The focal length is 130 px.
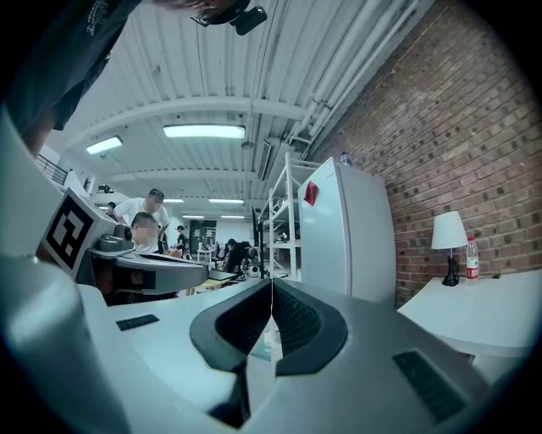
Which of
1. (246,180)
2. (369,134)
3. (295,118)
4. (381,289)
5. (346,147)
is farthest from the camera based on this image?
(246,180)

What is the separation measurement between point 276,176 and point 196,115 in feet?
6.56

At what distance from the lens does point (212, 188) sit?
3.86 m

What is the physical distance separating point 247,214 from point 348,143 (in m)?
3.46

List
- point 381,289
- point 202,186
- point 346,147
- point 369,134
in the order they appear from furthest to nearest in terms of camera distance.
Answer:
point 202,186
point 346,147
point 369,134
point 381,289

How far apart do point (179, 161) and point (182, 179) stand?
768 mm

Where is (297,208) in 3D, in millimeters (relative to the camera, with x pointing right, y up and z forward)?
(284, 86, 1365)

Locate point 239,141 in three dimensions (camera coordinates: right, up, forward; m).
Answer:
(-0.602, 1.404, 2.169)

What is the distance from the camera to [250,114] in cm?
141.9

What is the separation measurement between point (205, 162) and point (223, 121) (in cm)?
130.7

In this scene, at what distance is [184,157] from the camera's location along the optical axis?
243.5cm

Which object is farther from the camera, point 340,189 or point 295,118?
point 295,118

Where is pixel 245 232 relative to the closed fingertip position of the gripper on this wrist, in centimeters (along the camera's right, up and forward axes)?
(-82.1, -47.3, 387.4)

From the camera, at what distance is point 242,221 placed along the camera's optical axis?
13.241 ft

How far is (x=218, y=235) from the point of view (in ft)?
12.32

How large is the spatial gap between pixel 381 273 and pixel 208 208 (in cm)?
438.9

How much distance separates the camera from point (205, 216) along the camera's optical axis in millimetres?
3886

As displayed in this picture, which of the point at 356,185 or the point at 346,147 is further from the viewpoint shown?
the point at 346,147

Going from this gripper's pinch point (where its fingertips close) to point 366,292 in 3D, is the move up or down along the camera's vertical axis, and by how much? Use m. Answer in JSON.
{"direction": "down", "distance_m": 0.376}

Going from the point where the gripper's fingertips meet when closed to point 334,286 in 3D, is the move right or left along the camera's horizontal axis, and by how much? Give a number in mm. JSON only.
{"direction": "right", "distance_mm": 351}

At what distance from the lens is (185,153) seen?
7.586 ft

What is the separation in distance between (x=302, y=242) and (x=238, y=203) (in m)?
3.50

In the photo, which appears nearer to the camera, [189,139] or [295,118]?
[295,118]

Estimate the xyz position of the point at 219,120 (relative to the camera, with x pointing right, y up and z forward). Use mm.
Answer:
(-819, 1511, 1680)

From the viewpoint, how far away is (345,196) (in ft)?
2.10

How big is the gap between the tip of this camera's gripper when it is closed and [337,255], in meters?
0.64

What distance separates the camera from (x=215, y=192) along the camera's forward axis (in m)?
4.06
